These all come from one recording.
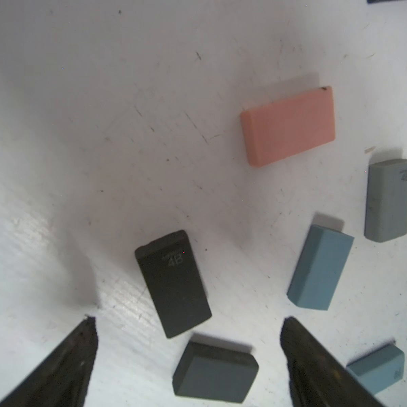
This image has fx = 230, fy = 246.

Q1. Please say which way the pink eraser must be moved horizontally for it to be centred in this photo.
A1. Left.

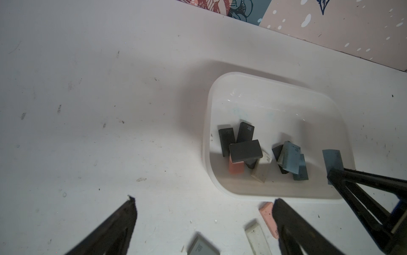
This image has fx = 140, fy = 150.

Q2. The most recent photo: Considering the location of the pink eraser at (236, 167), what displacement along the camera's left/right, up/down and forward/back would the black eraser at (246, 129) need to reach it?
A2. Left 2.4 cm, down 5.6 cm and back 2.6 cm.

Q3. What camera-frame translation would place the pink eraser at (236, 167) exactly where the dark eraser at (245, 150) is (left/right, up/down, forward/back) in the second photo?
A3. Right 0.8 cm, up 2.8 cm and back 1.7 cm.

